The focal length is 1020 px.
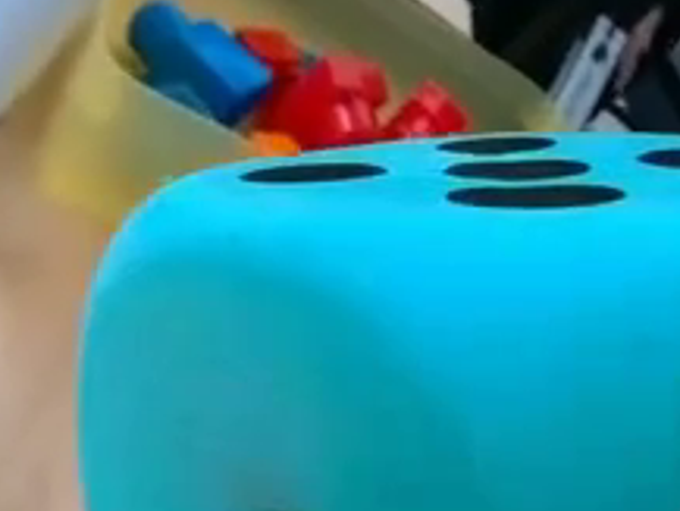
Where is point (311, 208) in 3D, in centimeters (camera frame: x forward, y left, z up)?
(9.5, 0.2, 0.4)

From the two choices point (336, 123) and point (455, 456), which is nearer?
point (455, 456)

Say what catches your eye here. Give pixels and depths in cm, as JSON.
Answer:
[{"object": "yellow bin", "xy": [117, 105], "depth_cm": 34.9}]

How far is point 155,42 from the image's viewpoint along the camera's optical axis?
0.452 metres

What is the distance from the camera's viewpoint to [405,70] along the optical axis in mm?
566

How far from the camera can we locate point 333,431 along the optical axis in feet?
0.280

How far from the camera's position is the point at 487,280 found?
0.262 feet

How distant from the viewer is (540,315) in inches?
3.06

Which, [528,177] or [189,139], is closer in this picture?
[528,177]

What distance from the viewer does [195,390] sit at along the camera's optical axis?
3.95 inches

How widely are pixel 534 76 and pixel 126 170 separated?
308mm

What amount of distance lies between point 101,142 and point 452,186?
0.914 feet

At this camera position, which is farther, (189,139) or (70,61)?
(70,61)

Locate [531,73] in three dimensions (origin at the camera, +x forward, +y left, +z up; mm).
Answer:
(603, -113, 105)

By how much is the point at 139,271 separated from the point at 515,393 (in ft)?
0.148

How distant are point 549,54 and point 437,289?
54.4 cm

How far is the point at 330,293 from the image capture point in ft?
0.277

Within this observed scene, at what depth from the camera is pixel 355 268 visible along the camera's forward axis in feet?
0.276
